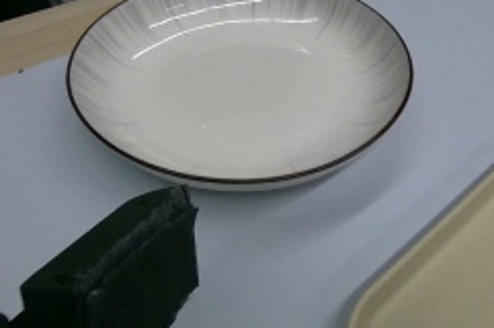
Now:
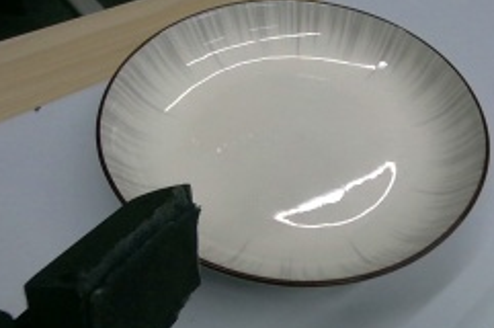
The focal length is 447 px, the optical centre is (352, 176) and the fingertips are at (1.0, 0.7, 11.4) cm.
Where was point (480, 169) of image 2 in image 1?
[401, 100]
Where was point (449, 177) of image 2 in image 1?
[380, 110]
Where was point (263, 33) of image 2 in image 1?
[220, 2]
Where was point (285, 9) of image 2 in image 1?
out of view
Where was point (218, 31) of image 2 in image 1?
[179, 0]
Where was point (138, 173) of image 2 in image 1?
[106, 111]
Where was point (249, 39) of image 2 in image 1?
[207, 7]
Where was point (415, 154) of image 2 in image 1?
[354, 97]
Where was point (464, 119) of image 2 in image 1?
[395, 64]
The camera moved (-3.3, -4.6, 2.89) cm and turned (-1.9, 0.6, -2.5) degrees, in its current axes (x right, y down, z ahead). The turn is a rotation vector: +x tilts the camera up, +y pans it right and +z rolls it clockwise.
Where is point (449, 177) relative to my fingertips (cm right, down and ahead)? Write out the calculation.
Same point in image 1: (380, 110)
Lens distortion: small
With the camera's turn undone = (380, 110) rotated by (1.9, -0.6, 2.5) degrees = (379, 96)
Disparity in y = 96 − 177 = -81 px
Pixels from centre = 96 − 176 = -80 px
Depth = (focal length × move down − pixels from centre × move ahead) / disparity = (447 × (-4.6) − (-80) × 2.89) / (-81) = (-2056.2 − (-231.2)) / (-81) = -1825 / (-81) = 22.5 cm
Right of the camera = (x − centre x) × depth / focal length = (449 − 352) × 22.5 / 447 = 4.9 cm
Down from the camera = (y − centre y) × depth / focal length = (177 − 176) × 22.5 / 447 = 0.1 cm
Offset = (right, down, depth) − fingertips = (4.9, 0.1, 22.5) − (1.0, 0.7, 11.4) = (3.9, -0.6, 11.1) cm
Between the fingers? no
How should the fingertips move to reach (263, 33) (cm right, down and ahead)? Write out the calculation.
Same point in image 1: (220, 2)
Lens distortion: small
With the camera's turn undone = (220, 2) rotated by (1.9, -0.6, 2.5) degrees = (221, -22)
Disparity in y = -22 − 33 = -55 px
Pixels from centre = -22 − 176 = -198 px
Depth = (focal length × move down − pixels from centre × move ahead) / disparity = (447 × (-4.6) − (-198) × 2.89) / (-55) = (-2056.2 − (-572.22)) / (-55) = -1483.98 / (-55) = 27.0 cm
Right of the camera = (x − centre x) × depth / focal length = (263 − 352) × 27.0 / 447 = -5.4 cm
Down from the camera = (y − centre y) × depth / focal length = (33 − 176) × 27.0 / 447 = -8.6 cm
Offset = (right, down, depth) − fingertips = (-5.4, -8.6, 27.0) − (1.0, 0.7, 11.4) = (-6.4, -9.3, 15.6) cm
Between the fingers? no
